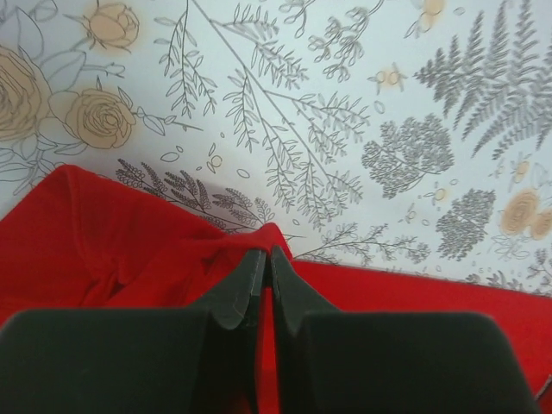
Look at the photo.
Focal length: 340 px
[request] I'd like the distance from the camera to the spot at (303, 235). In inches, please.
[reply] 8.4 in
[request] What's the depth to the spot at (141, 212) (inches)?
[reply] 6.4 in
[request] From the camera's point of view, which is nearer: the spot at (461, 177) or the spot at (521, 333)?
[reply] the spot at (461, 177)
[request] Estimate the distance from the camera to the spot at (298, 41). In inches, please.
[reply] 6.6 in
[request] Quick one: depth of the spot at (109, 159) (inches)?
[reply] 6.3 in
